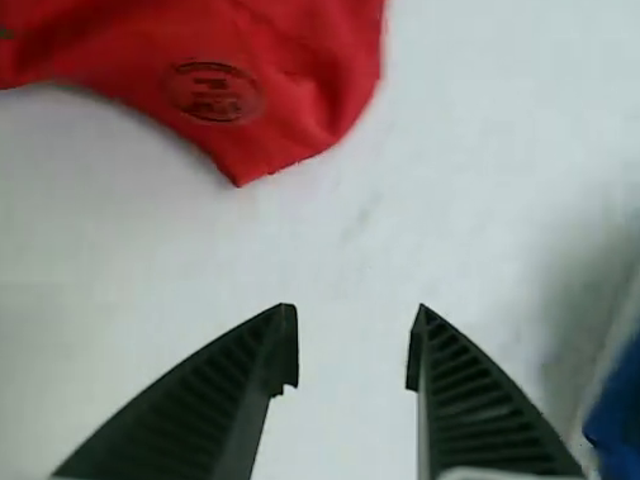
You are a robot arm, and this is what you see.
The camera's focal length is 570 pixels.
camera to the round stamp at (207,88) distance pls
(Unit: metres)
0.203
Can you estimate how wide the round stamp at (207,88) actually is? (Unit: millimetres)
22
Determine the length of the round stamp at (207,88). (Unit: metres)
0.035
